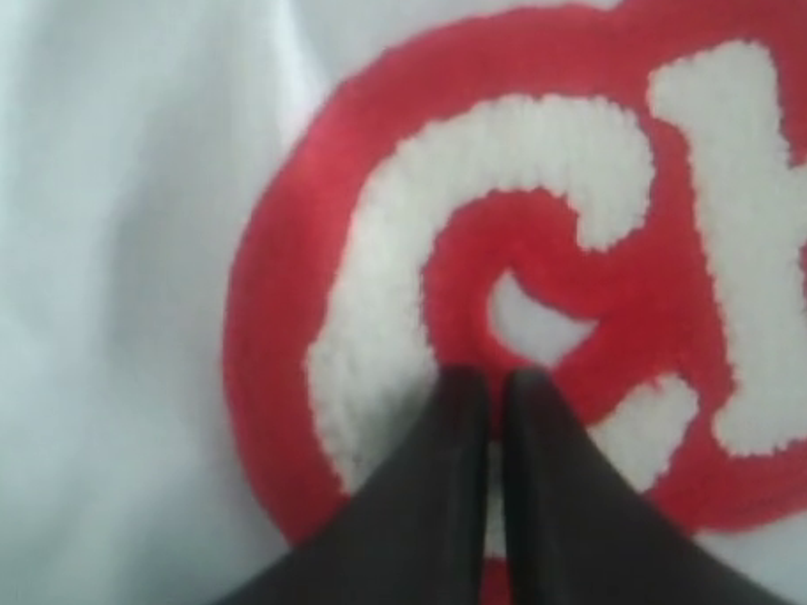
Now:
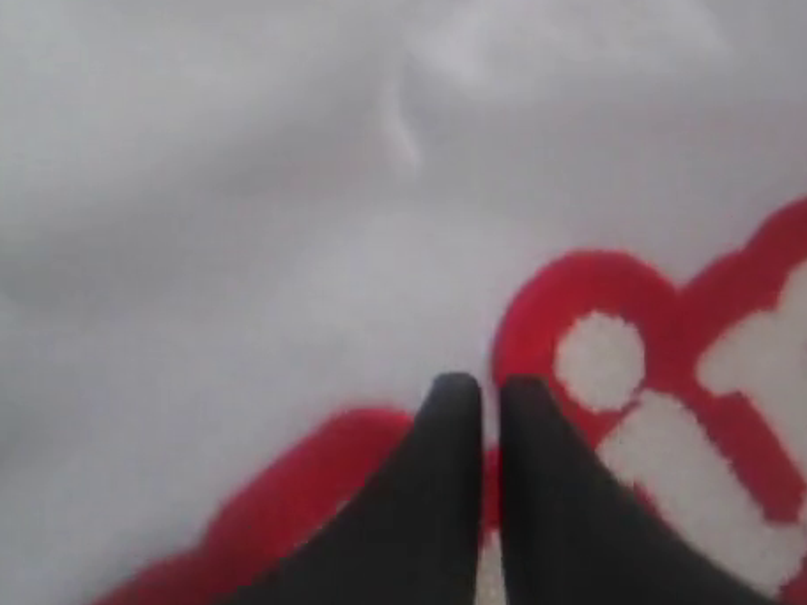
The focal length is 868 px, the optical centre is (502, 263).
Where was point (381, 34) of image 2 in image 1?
out of view
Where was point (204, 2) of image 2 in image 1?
out of view
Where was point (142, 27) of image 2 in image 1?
out of view
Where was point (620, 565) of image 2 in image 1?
on the gripper
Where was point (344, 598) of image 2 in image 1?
on the gripper
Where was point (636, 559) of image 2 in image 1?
on the gripper
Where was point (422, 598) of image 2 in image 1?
on the gripper
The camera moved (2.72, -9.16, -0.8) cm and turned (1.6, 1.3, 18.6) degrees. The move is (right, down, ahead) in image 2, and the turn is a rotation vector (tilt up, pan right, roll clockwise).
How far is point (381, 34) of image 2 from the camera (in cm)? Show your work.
Same point in image 1: out of view, so can't triangulate
Estimated depth ≈ 17.2 cm
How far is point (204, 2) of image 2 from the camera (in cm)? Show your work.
Same point in image 1: out of view, so can't triangulate
Estimated depth ≈ 16.4 cm
